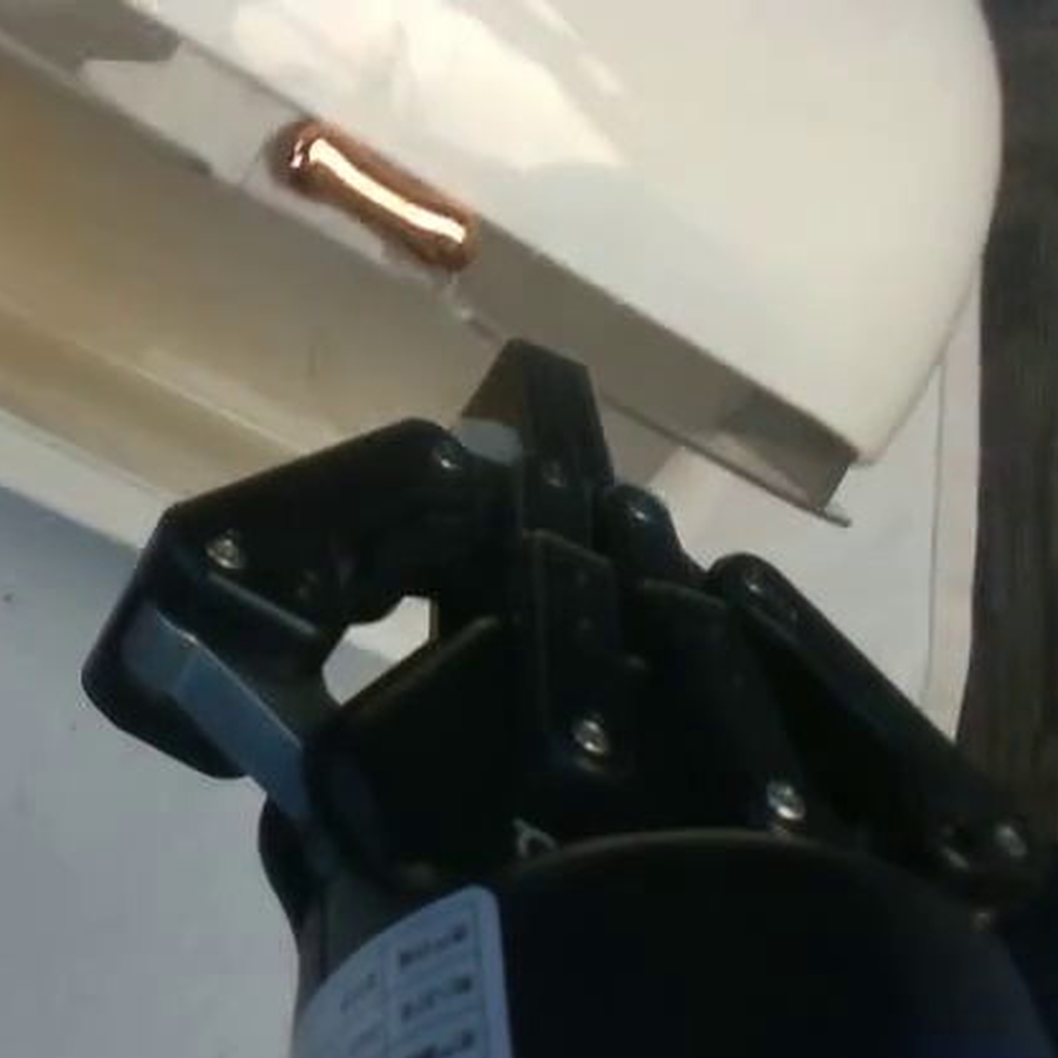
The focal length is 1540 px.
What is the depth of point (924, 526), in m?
0.649
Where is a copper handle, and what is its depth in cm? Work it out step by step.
Location: (379, 194)
Endpoints: (277, 137), (473, 254)
Size in the image = √((473 − 277)² + (254 − 137)²) = 228 px
True size ≈ 4.5 cm
Depth = focal length × true size / size in the image = 1540 × 4.5 / 228 = 30.4 cm
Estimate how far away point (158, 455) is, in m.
0.472
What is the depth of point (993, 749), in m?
1.641
